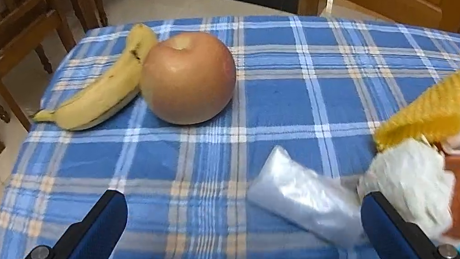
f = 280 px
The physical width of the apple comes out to 2.7 inches.
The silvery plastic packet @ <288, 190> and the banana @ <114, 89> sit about 6.0 inches from each other.
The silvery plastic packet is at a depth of 6.0 inches.
